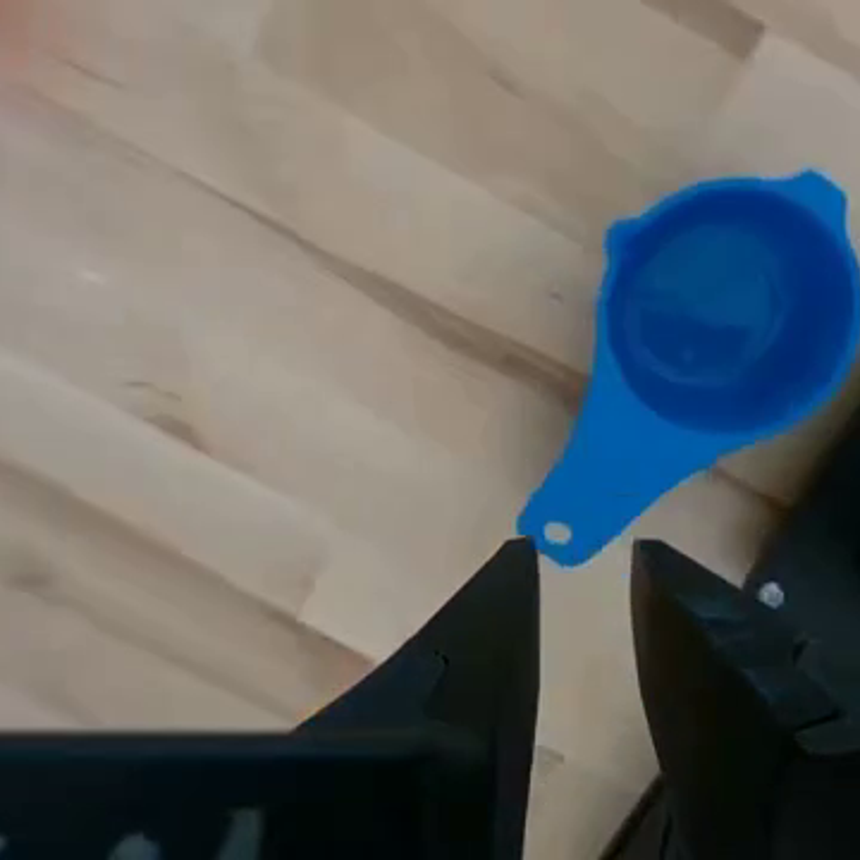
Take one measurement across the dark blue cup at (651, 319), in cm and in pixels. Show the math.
True size ≈ 7.5 cm
Edge pixels: (602, 245), (737, 450)
Size in the image = √((737 − 602)² + (450 − 245)²) = 245 px
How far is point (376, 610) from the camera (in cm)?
31.1
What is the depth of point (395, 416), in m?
0.293
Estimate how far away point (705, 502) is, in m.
0.295
